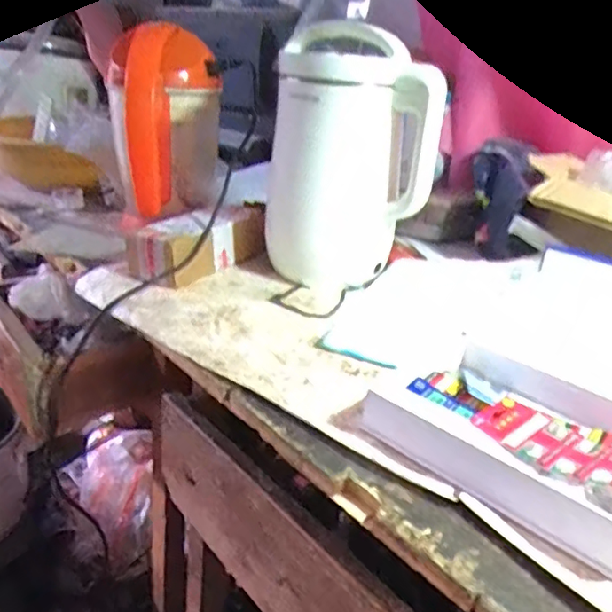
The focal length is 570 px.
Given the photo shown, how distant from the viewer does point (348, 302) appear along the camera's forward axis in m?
0.702

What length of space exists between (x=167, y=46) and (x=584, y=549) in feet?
2.543

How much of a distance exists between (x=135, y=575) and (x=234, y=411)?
30.25 inches

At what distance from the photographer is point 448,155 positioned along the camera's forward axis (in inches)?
37.86

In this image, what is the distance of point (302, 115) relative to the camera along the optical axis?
0.669 metres

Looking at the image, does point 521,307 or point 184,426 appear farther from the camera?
point 521,307

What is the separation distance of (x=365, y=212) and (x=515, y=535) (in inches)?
17.61

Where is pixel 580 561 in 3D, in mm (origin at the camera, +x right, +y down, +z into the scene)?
(170, 159, 356)

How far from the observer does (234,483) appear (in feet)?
1.723

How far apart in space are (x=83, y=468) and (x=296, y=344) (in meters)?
0.789

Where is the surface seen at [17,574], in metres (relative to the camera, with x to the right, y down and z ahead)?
(-0.505, 0.469, 1.004)

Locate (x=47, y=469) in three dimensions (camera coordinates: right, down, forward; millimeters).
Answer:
(-552, 349, 1226)

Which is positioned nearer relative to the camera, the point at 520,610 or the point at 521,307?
the point at 520,610

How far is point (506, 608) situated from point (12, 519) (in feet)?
3.101

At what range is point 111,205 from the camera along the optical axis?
1074 mm

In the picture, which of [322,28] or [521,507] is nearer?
[521,507]

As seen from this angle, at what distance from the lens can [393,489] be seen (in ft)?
1.334

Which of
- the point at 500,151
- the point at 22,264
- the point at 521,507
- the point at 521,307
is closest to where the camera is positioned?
the point at 521,507

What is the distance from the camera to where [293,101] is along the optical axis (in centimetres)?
65.7

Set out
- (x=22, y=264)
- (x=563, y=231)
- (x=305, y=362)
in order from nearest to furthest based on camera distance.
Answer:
(x=305, y=362), (x=563, y=231), (x=22, y=264)

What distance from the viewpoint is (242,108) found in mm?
1161

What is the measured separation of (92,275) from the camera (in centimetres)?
72.6

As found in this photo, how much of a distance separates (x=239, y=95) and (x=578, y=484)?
3.166 ft
